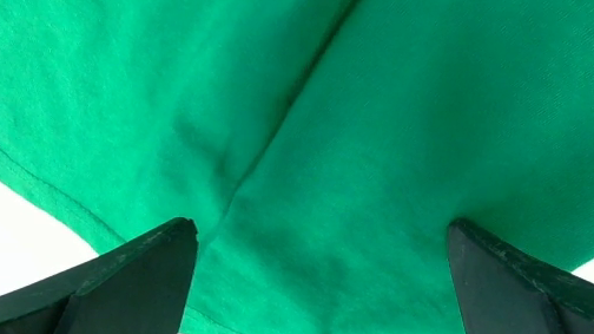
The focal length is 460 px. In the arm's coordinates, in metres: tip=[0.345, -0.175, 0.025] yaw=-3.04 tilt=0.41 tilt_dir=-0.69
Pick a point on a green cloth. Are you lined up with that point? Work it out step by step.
Green cloth: at (324, 72)
Where the gripper would land: (322, 221)
Error right in the image ≈ 0.001 m
Error up in the image ≈ 0.051 m
Image right, in the arm's axes = (cos(yaw), sin(yaw)) = (cos(-3.04), sin(-3.04)) = (-0.995, -0.101)
Image up, in the arm's axes = (-sin(yaw), cos(yaw)) = (0.101, -0.995)
Move = error right × image right + error up × image up = 0.001 × (-0.995, -0.101) + 0.051 × (0.101, -0.995) = (0.004, -0.051) m
New position = tip + move = (0.345, -0.175) + (0.004, -0.051) = (0.349, -0.226) m
Distance to move = √(0.004² + (-0.051)²) = 0.051 m
Lined up (within 0.02 m)? 0.051 ≥ 0.02, so no
